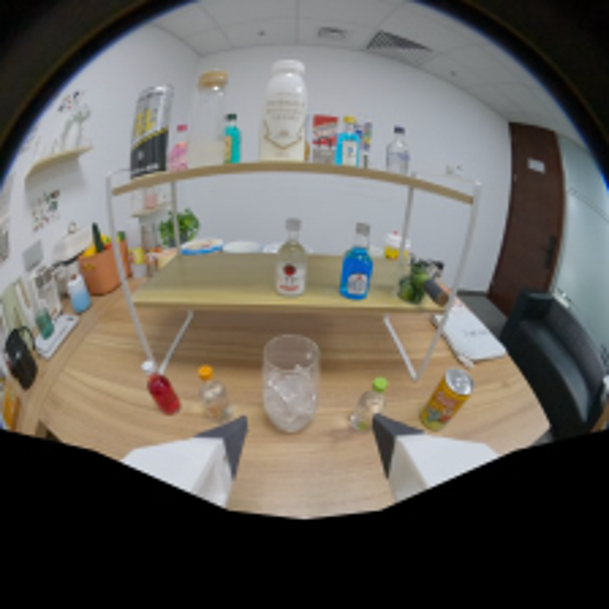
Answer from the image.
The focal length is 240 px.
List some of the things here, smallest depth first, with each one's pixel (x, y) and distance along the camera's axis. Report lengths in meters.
yellow beverage can: [452, 390]; 0.258 m
red liquid bottle: [159, 387]; 0.271 m
green-capped clear bottle: [371, 401]; 0.275 m
blue liquor bottle: [232, 134]; 0.282 m
clear liquor bottle: [292, 259]; 0.284 m
blue liquor bottle: [357, 265]; 0.290 m
blue liquor bottle: [349, 145]; 0.294 m
white bottle: [398, 156]; 0.299 m
clear glass with ice: [289, 360]; 0.302 m
two-tier wooden shelf: [213, 281]; 0.344 m
green potted plant: [186, 221]; 1.296 m

